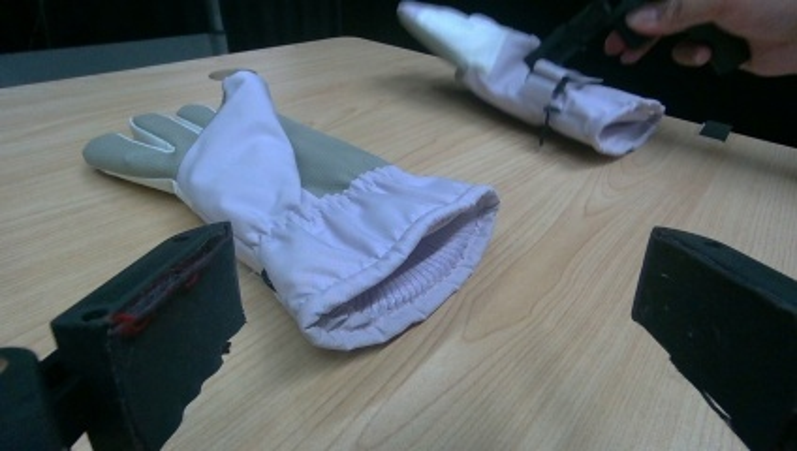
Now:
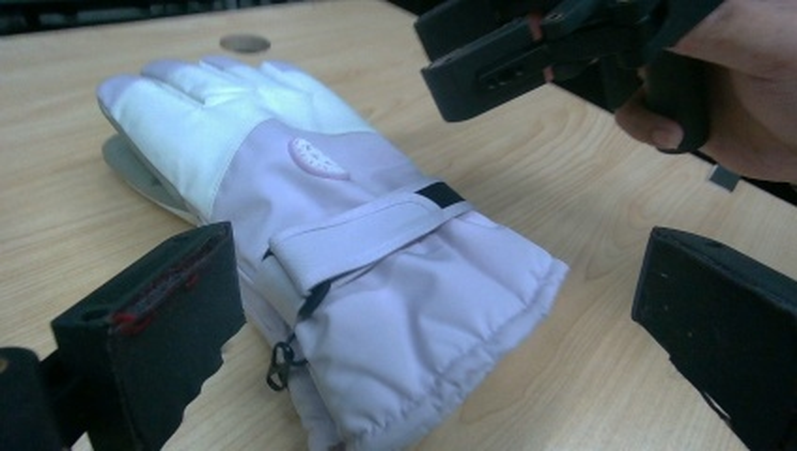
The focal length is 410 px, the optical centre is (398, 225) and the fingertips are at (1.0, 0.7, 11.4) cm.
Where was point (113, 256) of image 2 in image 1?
[95, 230]
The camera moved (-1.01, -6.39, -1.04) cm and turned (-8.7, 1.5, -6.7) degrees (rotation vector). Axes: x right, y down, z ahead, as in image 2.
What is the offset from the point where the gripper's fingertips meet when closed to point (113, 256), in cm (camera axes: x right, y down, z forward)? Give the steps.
Same point in image 1: (95, 230)
Lens distortion: small
Without the rotation = (95, 230) rotated by (8.7, -1.5, 6.7) degrees = (78, 129)
Parallax in y = 129 - 256 = -127 px
Pixels from centre = 129 - 225 = -96 px
Depth = (focal length × move down - pixels from centre × move ahead) / parallax = (410 × (-6.39) - (-96) × (-1.04)) / (-127) = (-2619.9 - 99.84) / (-127) = -2719.74 / (-127) = 21.4 cm
Right of the camera ≈ -15.1 cm
Down from the camera ≈ 1.6 cm
Offset = (right, down, depth) - fingertips = (-15.1, 1.6, 21.4) - (1.0, 0.7, 11.4) = (-16.1, 0.9, 10.0) cm
If I closed now, would that point be between the fingertips? no
